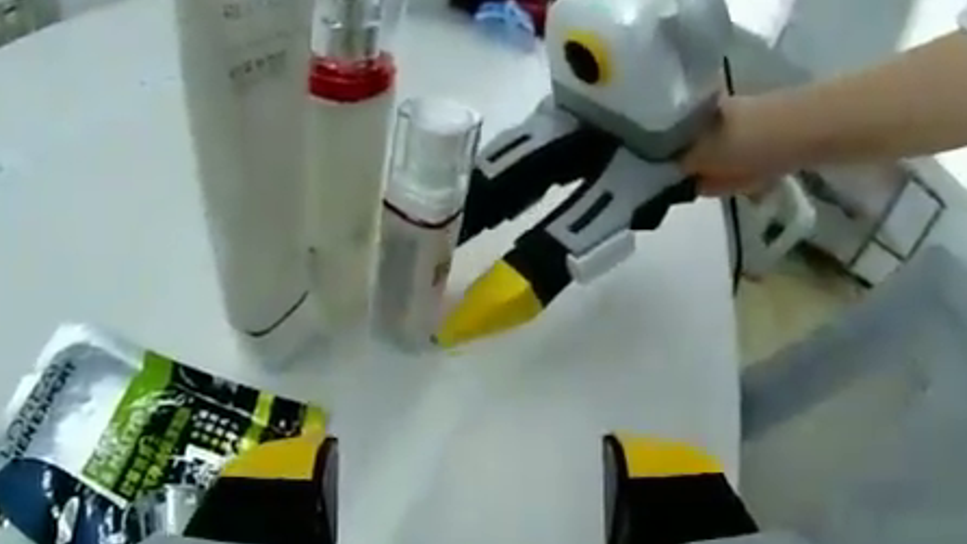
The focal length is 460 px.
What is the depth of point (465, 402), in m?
0.211
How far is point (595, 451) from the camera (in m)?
0.200
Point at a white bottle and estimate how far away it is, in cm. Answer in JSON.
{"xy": [439, 131], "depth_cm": 15.9}
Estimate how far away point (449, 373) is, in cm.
22.2
